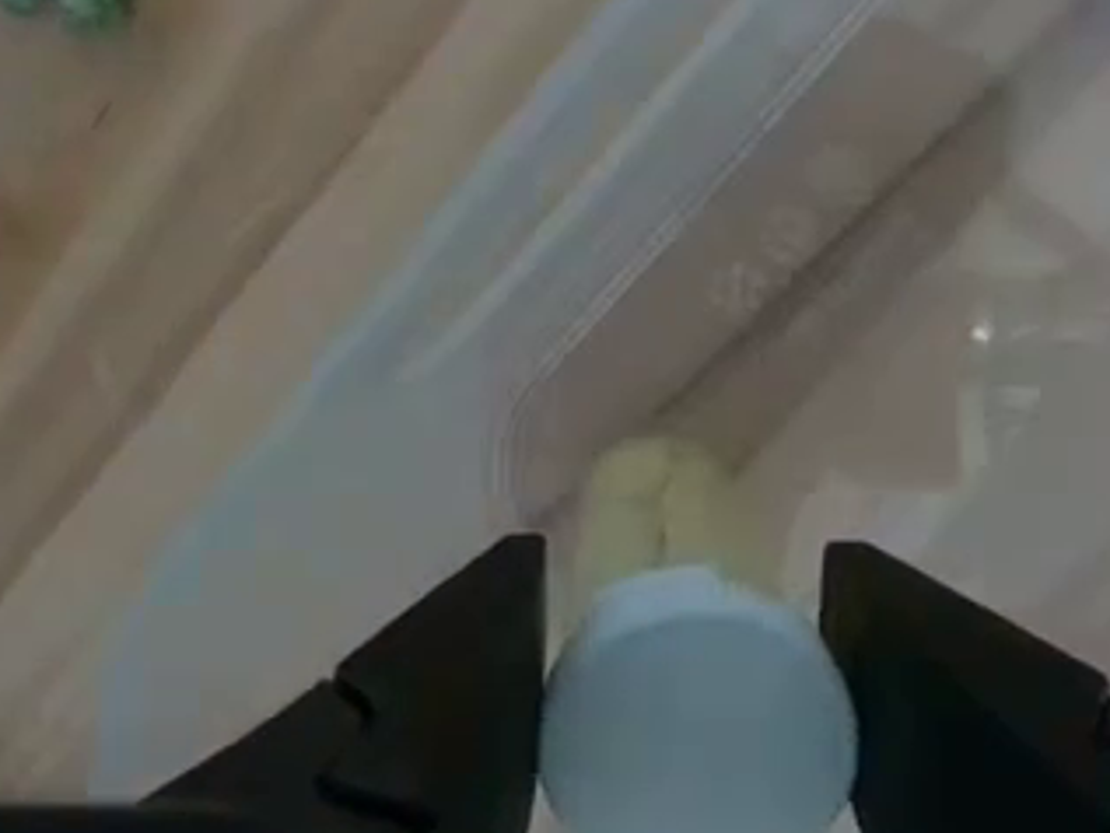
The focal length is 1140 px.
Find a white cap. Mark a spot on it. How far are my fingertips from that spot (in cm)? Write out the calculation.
Where the fingertips would meet: at (705, 605), depth ≈ 11.0 cm
White cap: at (698, 764), depth ≈ 9.3 cm
Forward = object depth − fingertip depth = 9.3 − 11.0 = -1.7 cm
Right of the fingertips ≈ -0.2 cm
Down from the fingertips ≈ 1.0 cm
Distance = √(forward² + right² + down²) = √((-1.7)² + (-0.2)² + 1.0²) = 2.0 cm
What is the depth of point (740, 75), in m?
0.15
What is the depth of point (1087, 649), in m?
0.16
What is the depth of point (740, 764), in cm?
9.3
